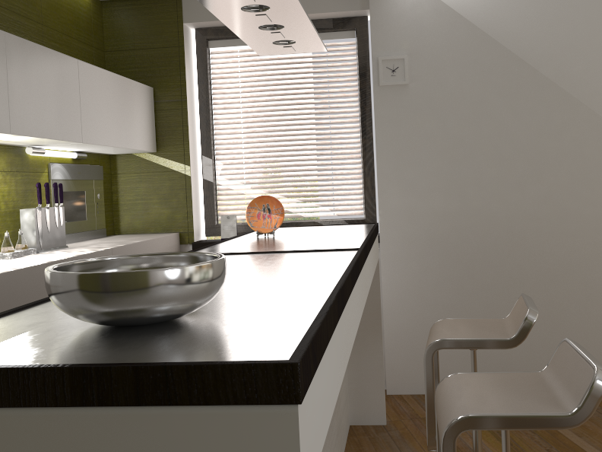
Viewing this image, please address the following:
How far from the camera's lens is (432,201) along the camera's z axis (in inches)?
166

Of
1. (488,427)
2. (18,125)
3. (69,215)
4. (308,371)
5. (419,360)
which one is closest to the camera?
(308,371)

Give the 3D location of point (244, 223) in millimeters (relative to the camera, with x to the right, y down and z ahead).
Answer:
(-390, -20, 4687)

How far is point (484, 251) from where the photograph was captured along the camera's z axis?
4186 mm

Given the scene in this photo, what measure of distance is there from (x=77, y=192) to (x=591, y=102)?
10.4ft

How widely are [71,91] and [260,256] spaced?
1736 mm

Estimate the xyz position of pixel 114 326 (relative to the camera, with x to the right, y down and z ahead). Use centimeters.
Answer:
(-32, 17, 117)

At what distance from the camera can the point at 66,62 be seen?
337 centimetres

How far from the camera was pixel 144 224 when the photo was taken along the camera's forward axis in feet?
15.1

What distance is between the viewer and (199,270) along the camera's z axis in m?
1.13

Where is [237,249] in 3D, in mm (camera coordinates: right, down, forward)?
(-237, 89, 2538)

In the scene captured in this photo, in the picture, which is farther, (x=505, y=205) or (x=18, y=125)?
(x=505, y=205)

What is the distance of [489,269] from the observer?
4192 mm

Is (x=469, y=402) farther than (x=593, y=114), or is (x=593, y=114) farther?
(x=593, y=114)

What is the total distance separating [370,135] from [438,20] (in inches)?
34.0

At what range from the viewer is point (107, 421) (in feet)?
2.96

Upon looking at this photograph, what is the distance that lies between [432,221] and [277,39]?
1817 mm

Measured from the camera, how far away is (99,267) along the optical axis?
1329mm

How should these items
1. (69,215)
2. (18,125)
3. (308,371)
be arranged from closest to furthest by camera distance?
(308,371), (18,125), (69,215)

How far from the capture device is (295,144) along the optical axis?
4622mm

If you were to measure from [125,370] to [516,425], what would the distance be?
1.20 metres

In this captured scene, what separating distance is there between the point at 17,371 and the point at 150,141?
3.68m

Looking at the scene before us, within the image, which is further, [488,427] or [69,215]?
[69,215]
